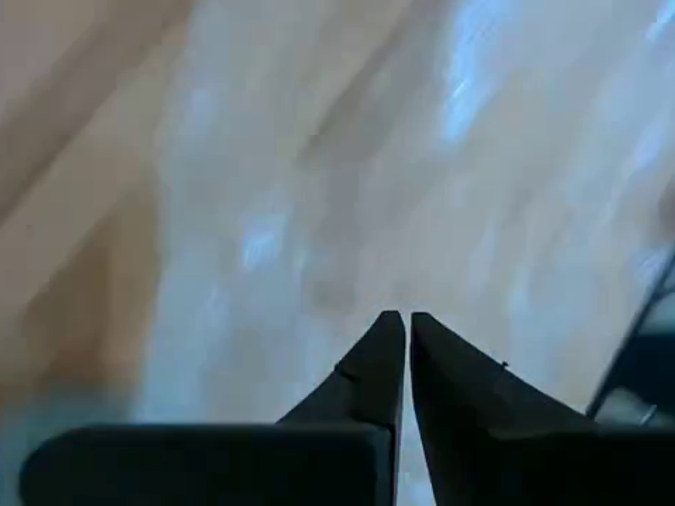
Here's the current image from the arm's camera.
Order the surface at (107, 167) and the surface at (439, 70) by distance to the camera: which is closest? Looks like the surface at (107, 167).
How far off is the surface at (65, 38) from the surface at (587, 47)? I get 28.2 centimetres.
Measure the surface at (439, 70) to the surface at (663, 130), straight line. It's about 21.1 centimetres.
At what distance from the camera does the surface at (587, 47) appear? The camera is 27.7 centimetres from the surface at (587, 47).
Now find how far the surface at (101, 73) is from the surface at (37, 21). Around 2.4 centimetres.
Which is more close to camera, the surface at (101, 73) or the surface at (663, 130)? Going with the surface at (101, 73).
